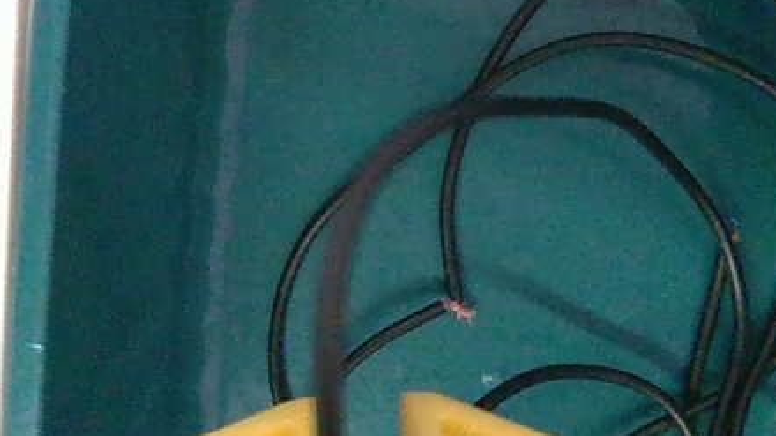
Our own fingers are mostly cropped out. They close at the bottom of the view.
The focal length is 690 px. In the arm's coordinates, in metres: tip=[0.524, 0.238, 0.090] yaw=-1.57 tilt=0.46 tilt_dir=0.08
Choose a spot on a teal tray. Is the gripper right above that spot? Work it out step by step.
Teal tray: at (69, 175)
Going straight down, the gripper lands at: (377, 322)
Error right in the picture ≈ -0.044 m
Error up in the picture ≈ 0.035 m
Picture right, in the arm's axes = (cos(yaw), sin(yaw)) = (cos(-1.57), sin(-1.57)) = (0.001, -1.000)
Picture up, in the arm's axes = (-sin(yaw), cos(yaw)) = (1.000, 0.001)
Move = error right × picture right + error up × picture up = -0.044 × (0.001, -1.000) + 0.035 × (1.000, 0.001) = (0.035, 0.044) m
Goal = tip + move = (0.524, 0.238) + (0.035, 0.044) = (0.559, 0.282) m
Distance to move = √(0.035² + 0.044²) = 0.056 m
Lined up (within 0.02 m)? 0.056 ≥ 0.02, so no
